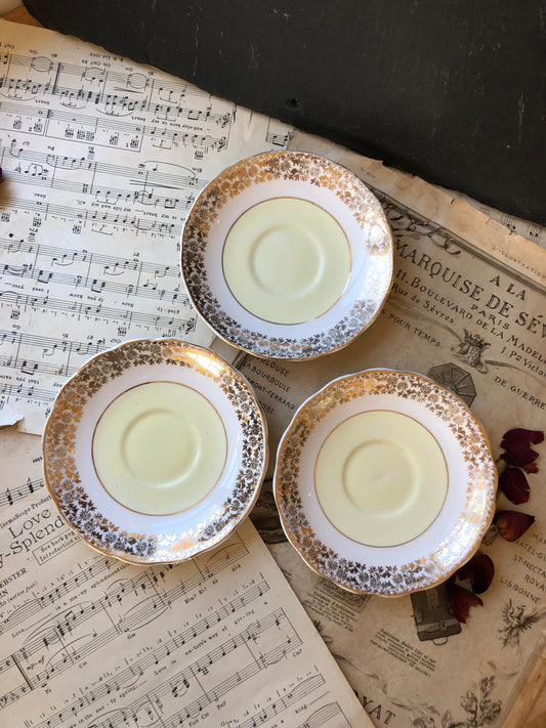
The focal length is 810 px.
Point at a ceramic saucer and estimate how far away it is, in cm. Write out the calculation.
Location: (156, 452)
Edge pixels: (80, 533), (229, 366)
Size in pixels = sqrt((229 - 80)^2 + (533 - 366)^2) = 224 px
True size: about 14.1 cm
Distance from the camera = focal length * true size / size in pixels = 810 * 14.1 / 224 = 51.0 cm
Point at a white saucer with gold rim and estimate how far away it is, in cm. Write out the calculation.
Location: (384, 482)
Edge pixels: (355, 374), (415, 589)
Size in pixels = sqrt((415 - 355)^2 + (589 - 374)^2) = 223 px
True size: about 13.9 cm
Distance from the camera = focal length * true size / size in pixels = 810 * 13.9 / 223 = 50.5 cm
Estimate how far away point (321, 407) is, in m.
0.505
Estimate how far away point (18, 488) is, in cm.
51.7
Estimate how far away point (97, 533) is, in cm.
50.0
